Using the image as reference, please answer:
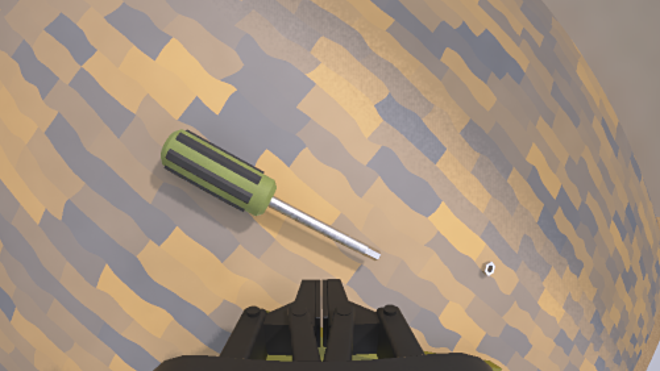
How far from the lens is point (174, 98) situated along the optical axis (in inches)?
6.73

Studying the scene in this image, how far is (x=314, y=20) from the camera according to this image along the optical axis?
19.3 centimetres

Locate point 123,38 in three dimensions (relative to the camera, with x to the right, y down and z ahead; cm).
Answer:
(-13.4, -9.6, 16.1)

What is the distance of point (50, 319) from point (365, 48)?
0.952ft

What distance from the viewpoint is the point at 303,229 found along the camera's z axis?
19.0 centimetres

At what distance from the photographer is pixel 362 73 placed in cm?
20.1

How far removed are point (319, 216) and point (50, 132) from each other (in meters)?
0.188

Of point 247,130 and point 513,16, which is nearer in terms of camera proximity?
point 247,130

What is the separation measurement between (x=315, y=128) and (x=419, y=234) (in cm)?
9.9

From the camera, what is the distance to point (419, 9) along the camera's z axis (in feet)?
0.703

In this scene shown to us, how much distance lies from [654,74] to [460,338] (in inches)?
20.94

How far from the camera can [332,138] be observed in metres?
0.195

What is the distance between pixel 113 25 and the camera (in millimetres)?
159

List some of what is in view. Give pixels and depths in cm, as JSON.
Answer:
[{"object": "nut", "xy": [485, 267], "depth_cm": 21.9}, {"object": "screwdriver", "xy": [240, 184], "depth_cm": 15.8}]

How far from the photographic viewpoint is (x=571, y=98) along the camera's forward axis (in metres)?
0.262

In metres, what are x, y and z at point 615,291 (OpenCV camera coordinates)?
(0.391, 0.144, 0.292)
